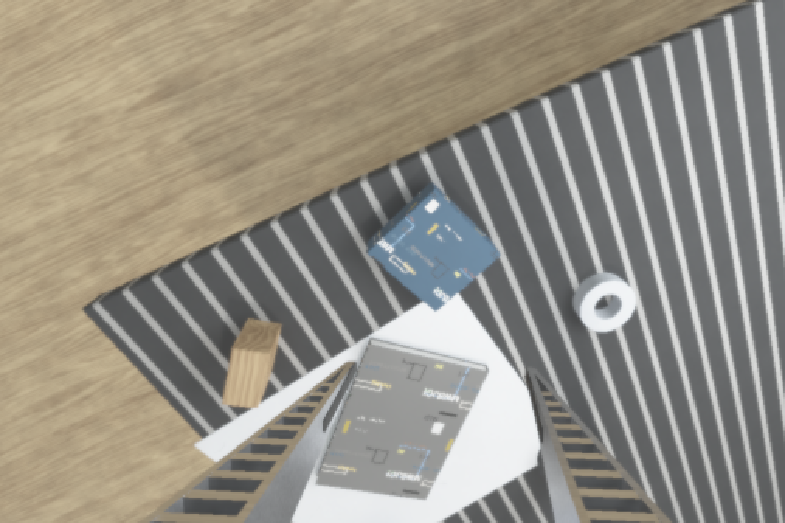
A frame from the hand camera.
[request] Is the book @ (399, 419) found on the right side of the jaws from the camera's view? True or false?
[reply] false
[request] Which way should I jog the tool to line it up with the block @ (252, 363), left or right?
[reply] left
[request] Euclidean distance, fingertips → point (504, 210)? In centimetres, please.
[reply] approximately 25.3 cm
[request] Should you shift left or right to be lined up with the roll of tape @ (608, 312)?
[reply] right
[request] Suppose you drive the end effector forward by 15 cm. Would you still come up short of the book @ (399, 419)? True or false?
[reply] true
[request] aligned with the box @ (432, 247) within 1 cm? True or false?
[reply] false
